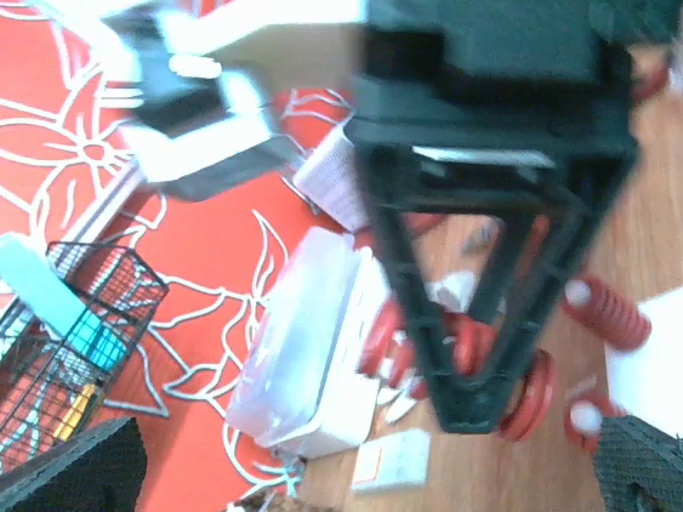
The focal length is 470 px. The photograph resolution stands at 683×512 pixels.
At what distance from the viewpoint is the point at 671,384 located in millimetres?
256

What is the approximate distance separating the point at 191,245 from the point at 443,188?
2.193 ft

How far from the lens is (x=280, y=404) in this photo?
50.0 cm

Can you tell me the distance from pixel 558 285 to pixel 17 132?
0.740 metres

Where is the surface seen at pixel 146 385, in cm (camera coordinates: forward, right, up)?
(61.1, -25.0, -16.6)

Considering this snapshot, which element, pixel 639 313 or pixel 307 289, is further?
pixel 307 289

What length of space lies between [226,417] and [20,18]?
25.38 inches

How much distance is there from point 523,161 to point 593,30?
0.027m

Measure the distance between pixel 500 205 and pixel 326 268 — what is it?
1.644 ft

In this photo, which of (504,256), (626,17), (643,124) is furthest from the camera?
(643,124)

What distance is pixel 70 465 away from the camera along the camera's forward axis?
0.245 feet

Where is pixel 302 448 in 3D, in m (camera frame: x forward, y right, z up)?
(0.568, -0.047, -0.233)

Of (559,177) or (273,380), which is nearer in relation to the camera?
(559,177)

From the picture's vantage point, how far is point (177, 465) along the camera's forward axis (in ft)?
1.929

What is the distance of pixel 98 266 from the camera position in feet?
2.058

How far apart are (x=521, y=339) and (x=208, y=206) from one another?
0.710 metres

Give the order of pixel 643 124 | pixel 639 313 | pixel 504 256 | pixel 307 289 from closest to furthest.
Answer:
pixel 504 256 → pixel 639 313 → pixel 643 124 → pixel 307 289

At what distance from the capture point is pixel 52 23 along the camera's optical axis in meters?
0.737

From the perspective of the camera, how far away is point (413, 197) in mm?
104

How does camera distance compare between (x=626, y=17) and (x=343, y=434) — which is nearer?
(x=626, y=17)

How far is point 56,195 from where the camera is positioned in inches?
25.19

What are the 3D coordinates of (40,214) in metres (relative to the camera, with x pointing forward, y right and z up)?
(0.621, -0.384, 0.053)

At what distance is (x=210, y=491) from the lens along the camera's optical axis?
0.593 m
